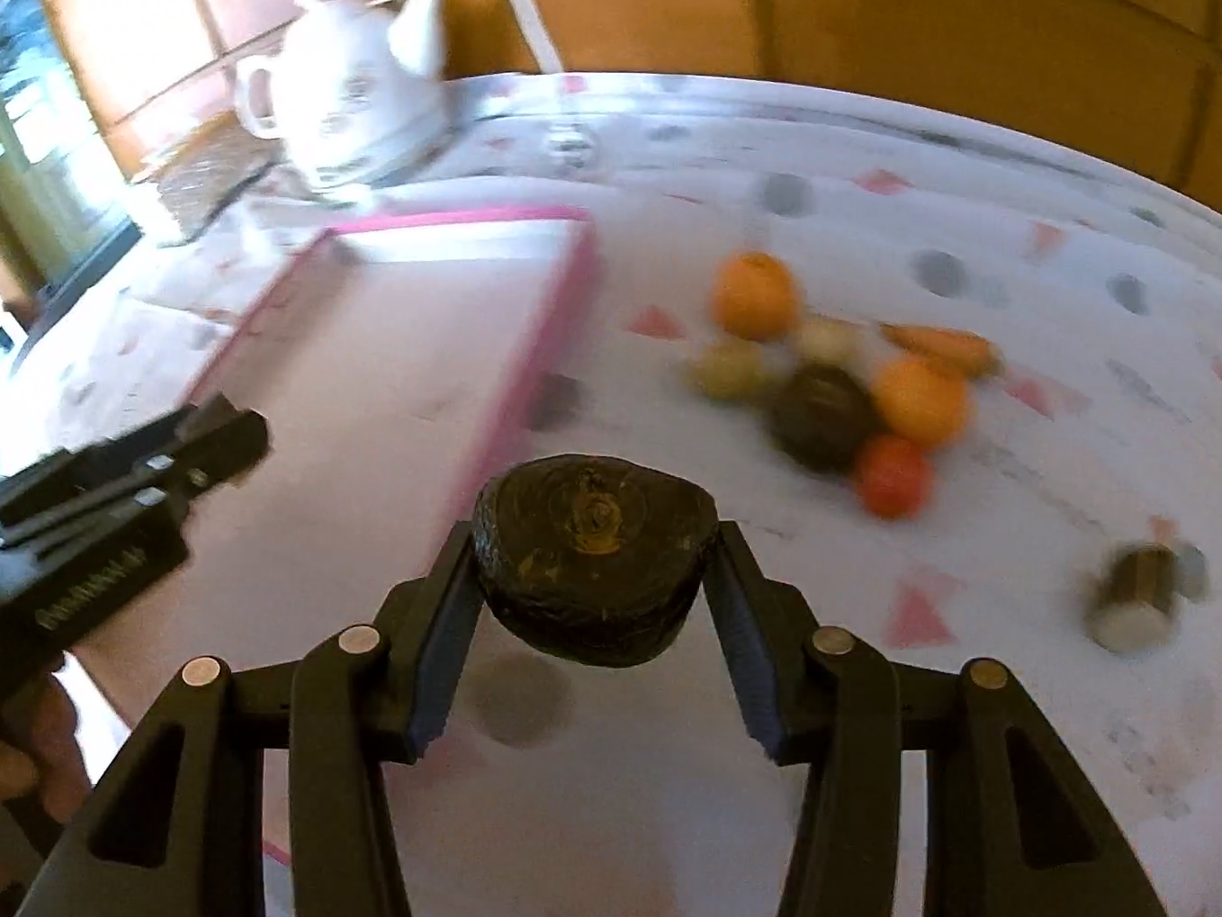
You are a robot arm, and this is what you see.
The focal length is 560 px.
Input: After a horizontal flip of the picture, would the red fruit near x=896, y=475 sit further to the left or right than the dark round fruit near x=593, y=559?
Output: Left.
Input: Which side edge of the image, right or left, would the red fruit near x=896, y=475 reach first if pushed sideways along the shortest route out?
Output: Right.
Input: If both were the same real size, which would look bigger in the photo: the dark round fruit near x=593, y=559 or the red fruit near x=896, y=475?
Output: The dark round fruit.
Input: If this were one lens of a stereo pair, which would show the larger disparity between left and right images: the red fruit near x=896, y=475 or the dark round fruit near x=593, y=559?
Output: The dark round fruit.
